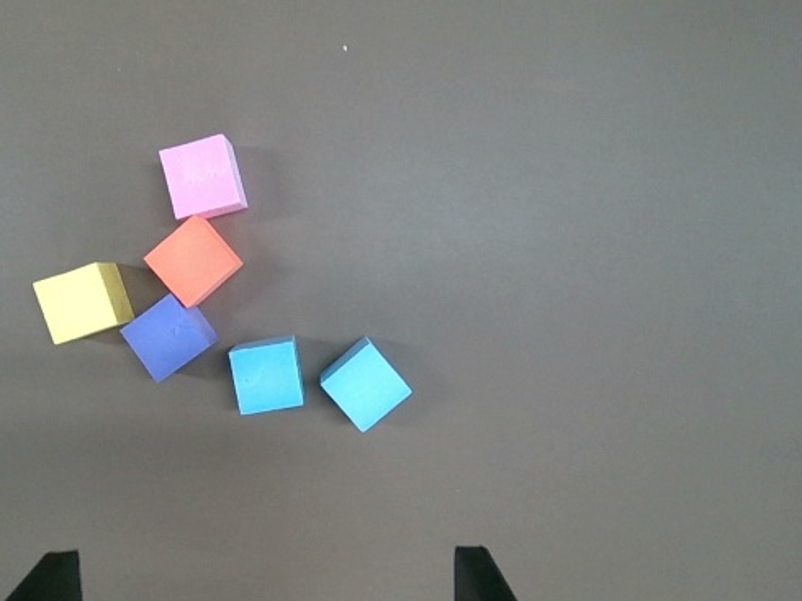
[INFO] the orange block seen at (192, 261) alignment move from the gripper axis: 3.6 in to the left, 2.8 in up
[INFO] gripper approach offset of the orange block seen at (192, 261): 16.5 in
